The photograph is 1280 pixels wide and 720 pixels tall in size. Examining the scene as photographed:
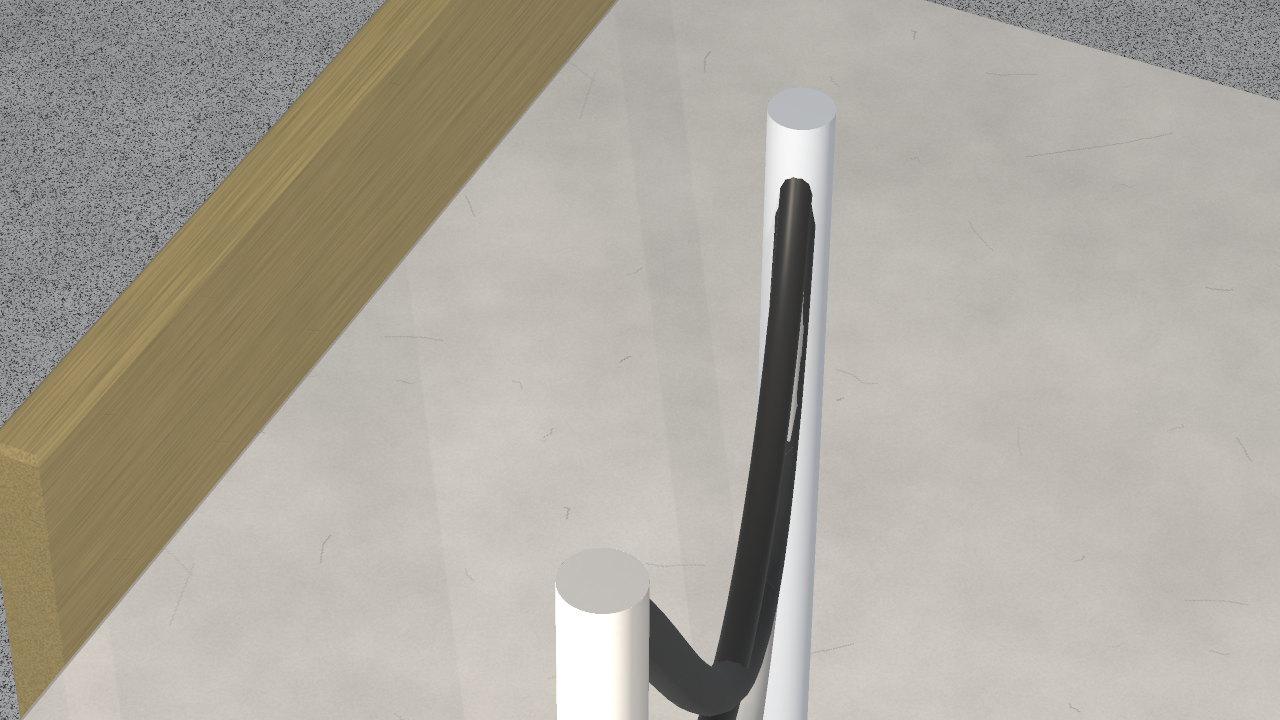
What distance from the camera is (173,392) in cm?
214.6

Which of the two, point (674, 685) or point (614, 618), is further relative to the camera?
point (674, 685)

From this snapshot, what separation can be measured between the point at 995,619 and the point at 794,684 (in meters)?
0.204

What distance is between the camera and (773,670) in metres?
0.916

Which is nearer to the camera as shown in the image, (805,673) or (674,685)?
(674,685)

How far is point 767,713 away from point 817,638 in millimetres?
183

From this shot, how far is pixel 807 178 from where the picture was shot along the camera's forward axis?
0.820 meters

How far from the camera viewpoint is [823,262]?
0.838 metres

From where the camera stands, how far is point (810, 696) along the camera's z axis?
1.091 metres

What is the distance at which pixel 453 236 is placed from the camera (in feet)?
4.063

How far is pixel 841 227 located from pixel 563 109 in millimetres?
106

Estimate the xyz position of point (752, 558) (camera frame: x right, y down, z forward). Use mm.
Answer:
(22, 39, 791)

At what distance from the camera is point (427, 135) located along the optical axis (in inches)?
92.89

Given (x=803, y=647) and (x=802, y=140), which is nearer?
(x=802, y=140)

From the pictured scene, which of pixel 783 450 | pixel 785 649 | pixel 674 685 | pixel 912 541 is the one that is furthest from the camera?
pixel 912 541

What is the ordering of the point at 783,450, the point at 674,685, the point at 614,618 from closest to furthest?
the point at 614,618
the point at 674,685
the point at 783,450

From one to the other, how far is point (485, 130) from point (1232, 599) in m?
1.361

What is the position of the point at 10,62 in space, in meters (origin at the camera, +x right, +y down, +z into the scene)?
(-0.432, -0.204, 2.725)

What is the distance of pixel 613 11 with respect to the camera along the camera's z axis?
1327 mm

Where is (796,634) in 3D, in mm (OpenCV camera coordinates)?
(36, 63, 909)

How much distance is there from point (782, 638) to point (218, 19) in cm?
190.7

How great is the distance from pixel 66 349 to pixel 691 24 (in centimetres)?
124.2

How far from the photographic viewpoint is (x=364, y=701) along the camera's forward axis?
108.8cm
